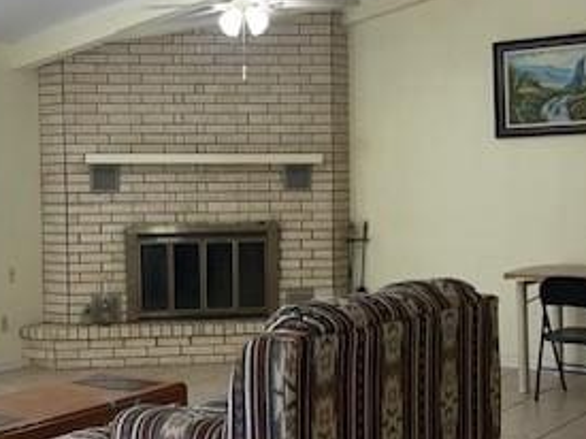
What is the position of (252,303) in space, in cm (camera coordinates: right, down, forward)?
(-30, 62, 811)

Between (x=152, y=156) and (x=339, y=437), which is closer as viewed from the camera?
(x=339, y=437)

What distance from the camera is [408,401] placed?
3.71 metres

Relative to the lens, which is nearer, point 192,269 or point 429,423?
point 429,423

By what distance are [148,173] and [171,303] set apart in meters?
0.96

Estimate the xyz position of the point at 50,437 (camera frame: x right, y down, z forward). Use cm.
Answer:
(-100, 90, 445)

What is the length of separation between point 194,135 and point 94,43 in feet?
3.70

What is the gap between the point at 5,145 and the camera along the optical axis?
24.7ft

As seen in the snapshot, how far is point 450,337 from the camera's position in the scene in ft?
13.0

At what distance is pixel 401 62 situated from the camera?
798cm

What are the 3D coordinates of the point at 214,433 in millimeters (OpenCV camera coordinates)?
(-242, 653, 3342)

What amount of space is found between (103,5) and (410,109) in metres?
2.37

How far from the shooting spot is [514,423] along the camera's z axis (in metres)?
6.01

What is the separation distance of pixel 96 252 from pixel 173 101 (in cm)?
123

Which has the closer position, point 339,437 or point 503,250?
point 339,437

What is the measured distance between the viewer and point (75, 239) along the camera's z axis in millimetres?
7762

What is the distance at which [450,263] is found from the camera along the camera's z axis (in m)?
7.85

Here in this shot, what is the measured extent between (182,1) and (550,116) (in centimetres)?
251

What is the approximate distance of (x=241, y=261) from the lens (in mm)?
8050

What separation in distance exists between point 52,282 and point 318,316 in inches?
191

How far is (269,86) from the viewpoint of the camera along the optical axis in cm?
803
